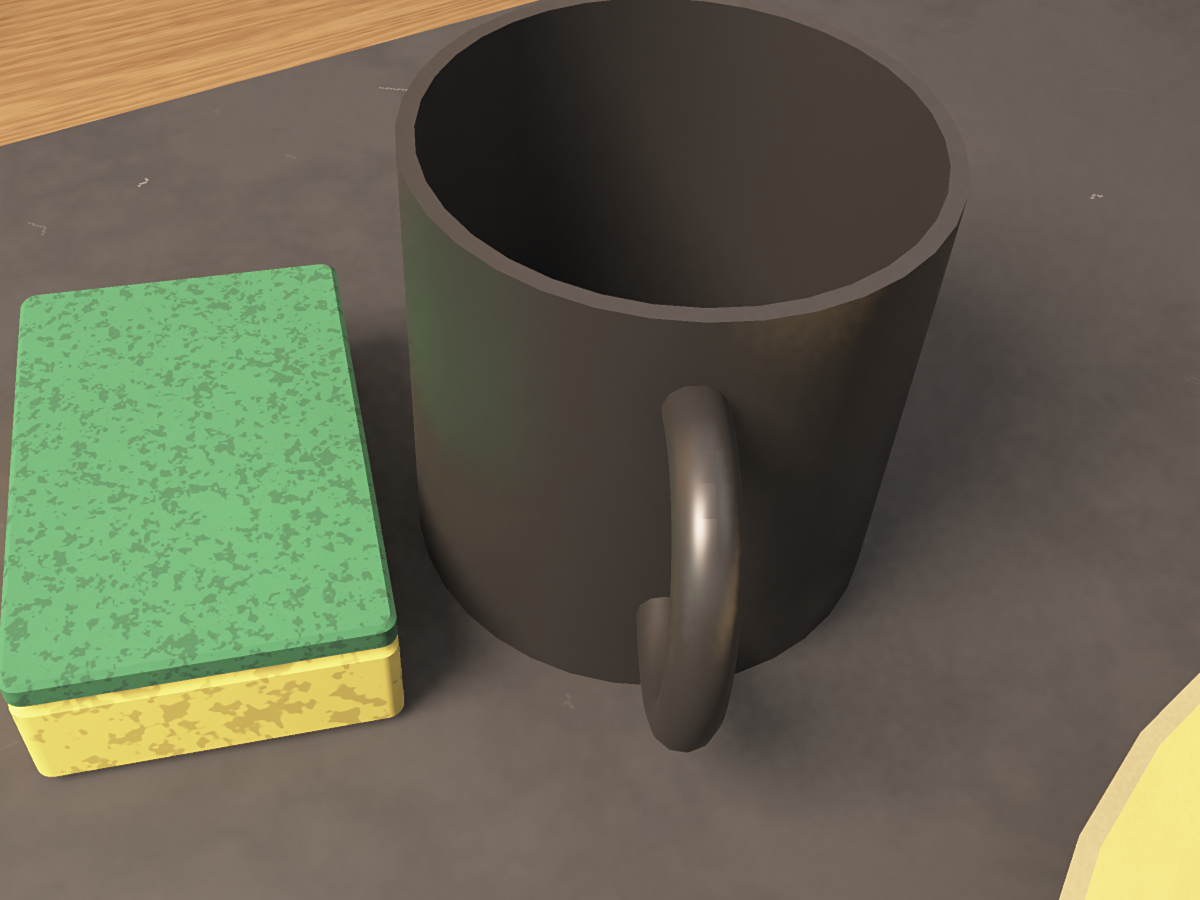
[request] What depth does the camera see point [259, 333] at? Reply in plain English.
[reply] Point [259, 333] sits 26.9 cm from the camera.
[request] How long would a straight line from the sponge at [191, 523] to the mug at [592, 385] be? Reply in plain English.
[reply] In the real scene, the sponge at [191, 523] and the mug at [592, 385] are separated by 8.1 cm, point to point.
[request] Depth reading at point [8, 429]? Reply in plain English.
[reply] In this image, the depth of point [8, 429] is roughly 28.6 cm.
